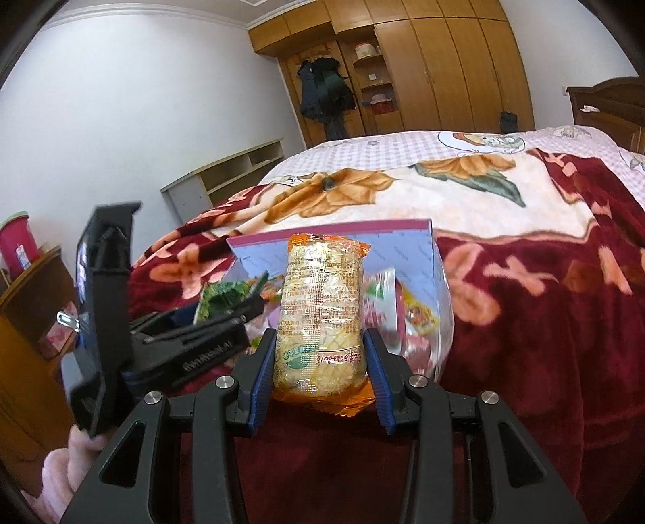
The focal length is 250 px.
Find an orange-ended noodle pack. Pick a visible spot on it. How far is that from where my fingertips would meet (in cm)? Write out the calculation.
Where the fingertips would meet: pixel (324, 339), depth ~ 12.9 cm
Orange-ended noodle pack: pixel (319, 370), depth ~ 9.6 cm
Ahead = object depth - fingertip depth = 9.6 - 12.9 = -3.3 cm
Right of the fingertips ~ -0.3 cm
Down from the fingertips ~ 0.4 cm
Distance = sqrt(ahead**2 + right**2 + down**2) = sqrt((-3.3)**2 + (-0.3)**2 + 0.4**2) = 3.3 cm
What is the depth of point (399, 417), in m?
0.063
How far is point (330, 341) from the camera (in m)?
0.102
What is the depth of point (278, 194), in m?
0.660
